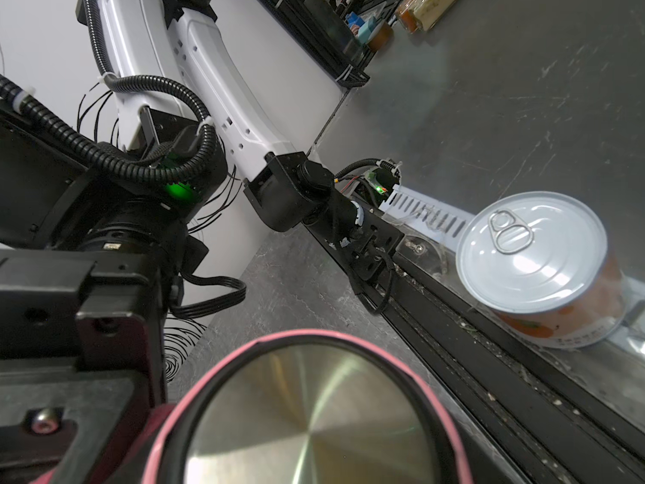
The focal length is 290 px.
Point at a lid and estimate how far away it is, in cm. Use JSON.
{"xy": [531, 254], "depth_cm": 17.2}
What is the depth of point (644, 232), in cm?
18.4
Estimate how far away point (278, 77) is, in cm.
61.2
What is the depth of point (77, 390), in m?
0.094
